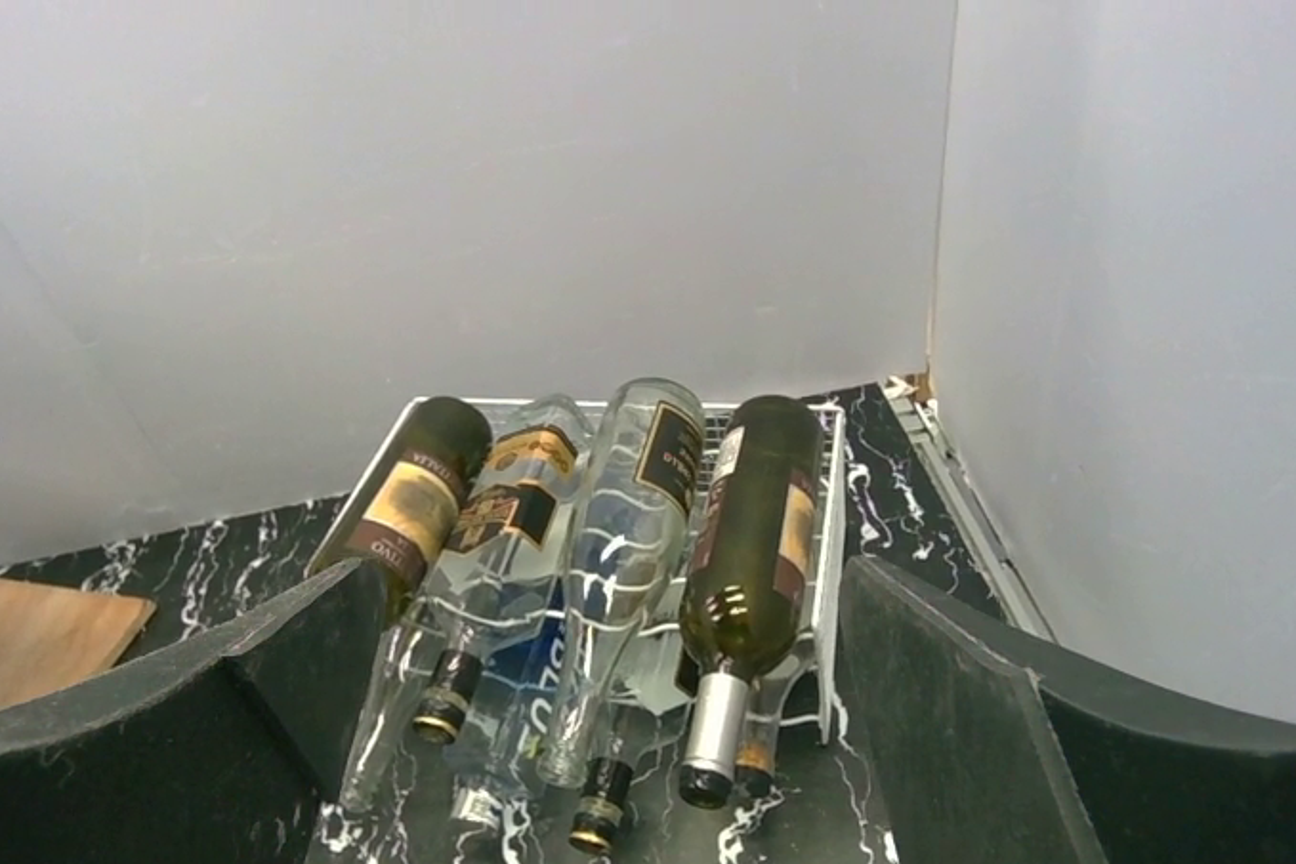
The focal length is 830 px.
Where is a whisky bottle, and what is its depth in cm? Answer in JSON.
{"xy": [491, 582], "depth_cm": 53.6}
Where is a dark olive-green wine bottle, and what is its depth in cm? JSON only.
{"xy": [390, 529], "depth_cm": 58.1}
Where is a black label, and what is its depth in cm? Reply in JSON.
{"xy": [670, 452], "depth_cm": 58.5}
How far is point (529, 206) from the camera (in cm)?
71.5
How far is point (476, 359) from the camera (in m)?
0.808
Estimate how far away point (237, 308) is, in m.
0.747
